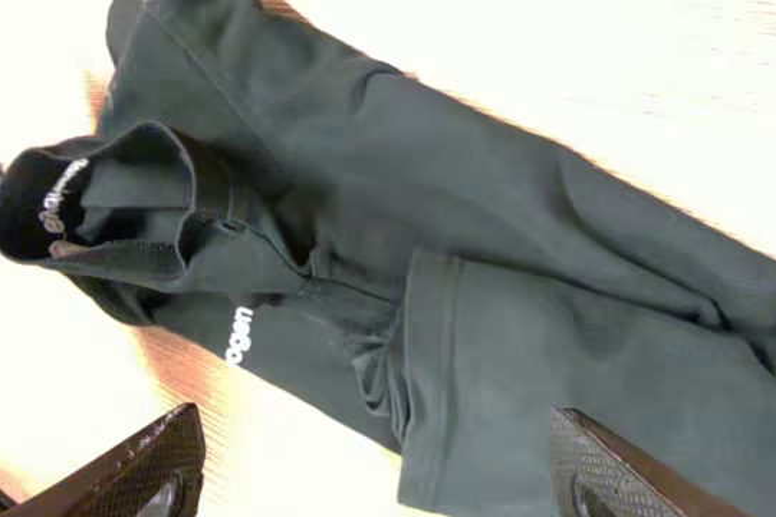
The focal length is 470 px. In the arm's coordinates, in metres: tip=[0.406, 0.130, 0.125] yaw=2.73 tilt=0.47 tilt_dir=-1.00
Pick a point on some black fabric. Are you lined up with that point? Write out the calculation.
Black fabric: pixel (477, 287)
Going straight down, the gripper lands at: (482, 308)
Offset right in the image ≈ -0.002 m
Offset up in the image ≈ 0.007 m
Image right, in the arm's axes = (cos(yaw), sin(yaw)) = (cos(2.73), sin(2.73)) = (-0.916, 0.400)
Image up, in the arm's axes = (-sin(yaw), cos(yaw)) = (-0.400, -0.916)
Move = offset right · image right + offset up · image up = -0.002 · (-0.916, 0.400) + 0.007 · (-0.400, -0.916) = (-0.001, -0.007) m
Target = tip + move = (0.406, 0.130) + (-0.001, -0.007) = (0.405, 0.123) m
Distance to move = √((-0.001)² + (-0.007)²) = 0.007 m
Lined up (within 0.02 m)? 0.007 < 0.02, so yes
